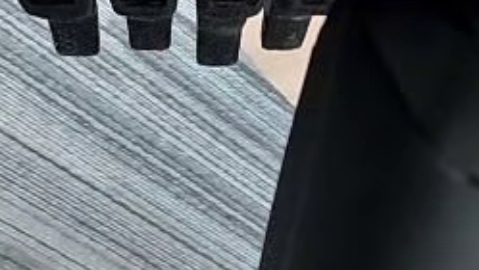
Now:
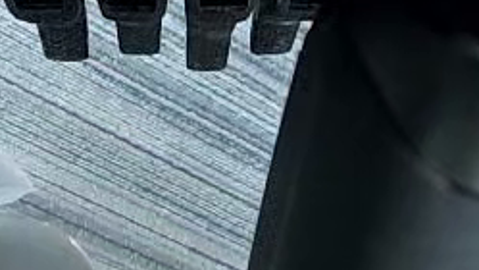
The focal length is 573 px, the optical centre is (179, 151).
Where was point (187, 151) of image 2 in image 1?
[129, 186]
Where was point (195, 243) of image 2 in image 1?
out of view
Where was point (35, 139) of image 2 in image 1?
out of view
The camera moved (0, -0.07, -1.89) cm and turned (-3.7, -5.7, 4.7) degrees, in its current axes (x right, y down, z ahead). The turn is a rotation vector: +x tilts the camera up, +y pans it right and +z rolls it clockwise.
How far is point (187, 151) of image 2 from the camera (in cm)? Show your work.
Same point in image 1: (129, 186)
Lens distortion: small
Corrected for the turn = (129, 186) rotated by (3.7, 5.7, -4.7) degrees = (188, 151)
Shift in x = 188 - 187 = 1 px, too small to triangulate
Depth by eye ≈ 53.3 cm
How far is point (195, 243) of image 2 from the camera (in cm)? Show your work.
Same point in image 1: out of view, so can't triangulate
Depth by eye ≈ 52.6 cm
